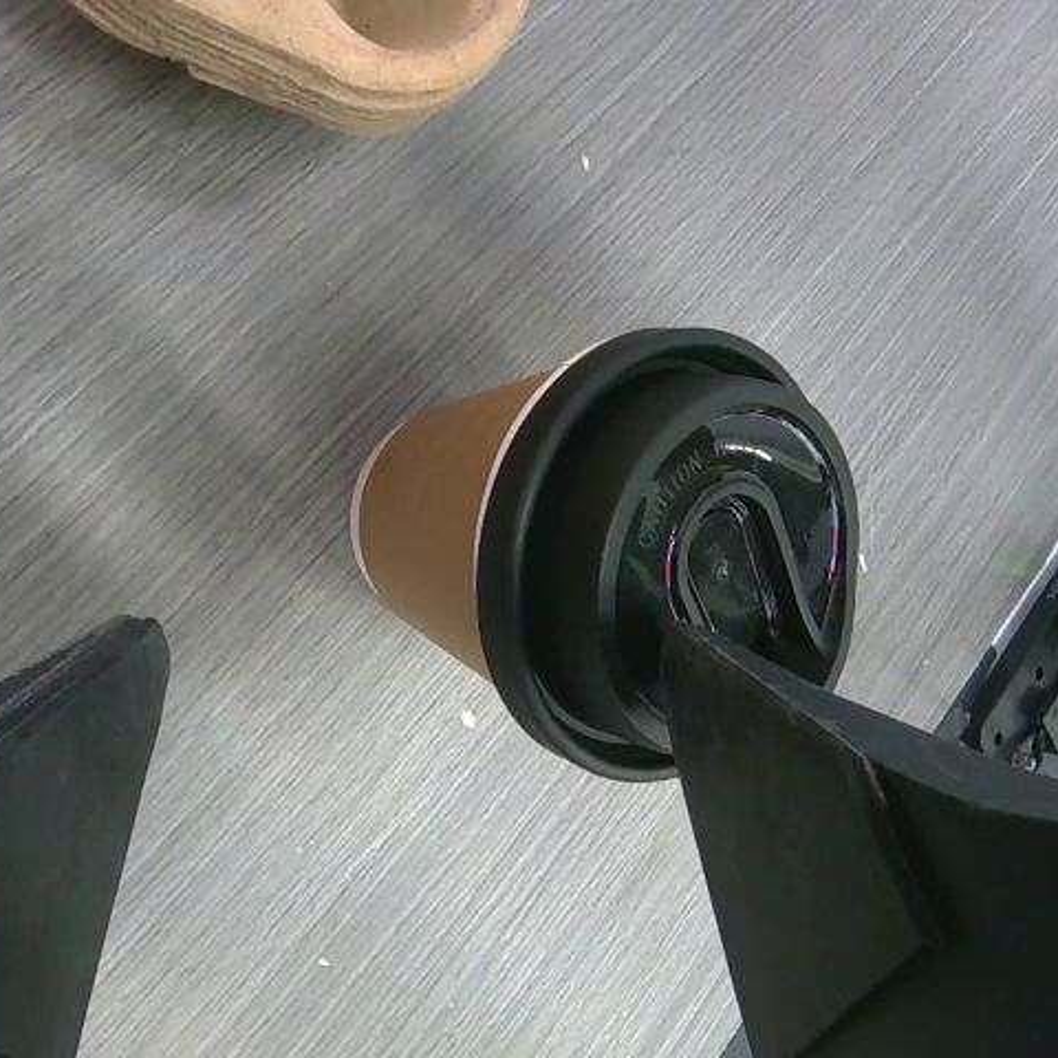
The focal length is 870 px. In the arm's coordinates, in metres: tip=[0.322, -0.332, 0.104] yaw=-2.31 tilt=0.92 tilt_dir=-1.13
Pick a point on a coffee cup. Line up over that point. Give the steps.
Coffee cup: at (594, 552)
Going straight down, the gripper lands at: (260, 585)
Gap right in the picture ~ 0.023 m
Gap up in the picture ~ 0.015 m
Picture right, in the arm's axes = (cos(yaw), sin(yaw)) = (cos(-2.31), sin(-2.31)) = (-0.674, -0.739)
Picture up, in the arm's axes = (-sin(yaw), cos(yaw)) = (0.739, -0.674)
Move = gap right * picture right + gap up * picture up = 0.023 * (-0.674, -0.739) + 0.015 * (0.739, -0.674) = (-0.004, -0.027) m
Target = tip + move = (0.322, -0.332) + (-0.004, -0.027) = (0.318, -0.359) m
Distance to move = sqrt((-0.004)**2 + (-0.027)**2) = 0.027 m
Lined up before the move (within 0.02 m)? 0.027 >= 0.02, so no
